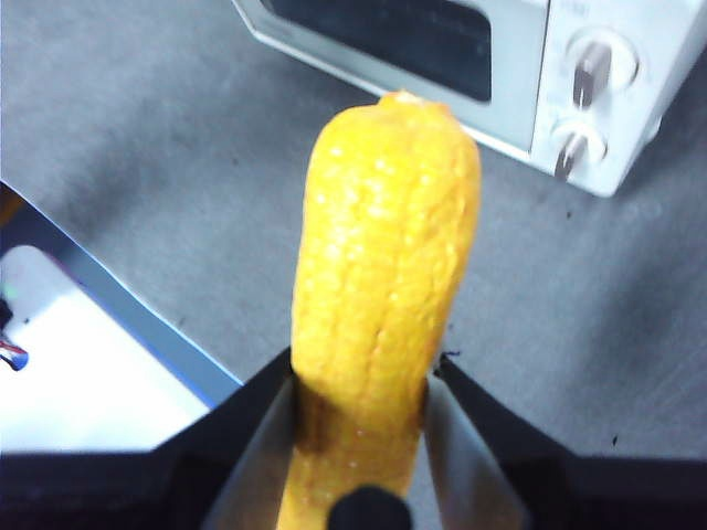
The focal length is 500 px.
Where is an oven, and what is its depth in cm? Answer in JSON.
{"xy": [519, 66], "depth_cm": 29.8}
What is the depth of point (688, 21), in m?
0.208
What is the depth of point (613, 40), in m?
0.238
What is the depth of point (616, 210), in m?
0.386
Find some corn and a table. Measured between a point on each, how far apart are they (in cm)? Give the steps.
Corn: pixel (382, 297), depth ≈ 9.9 cm
Table: pixel (167, 134), depth ≈ 51.6 cm
Gap across the image ≈ 24.9 cm
Depth gap = 51.6 − 9.9 = 41.7 cm
Straight-line distance = √(gap across the image² + depth gap²) = √(24.9² + 41.7²) = 48.6 cm
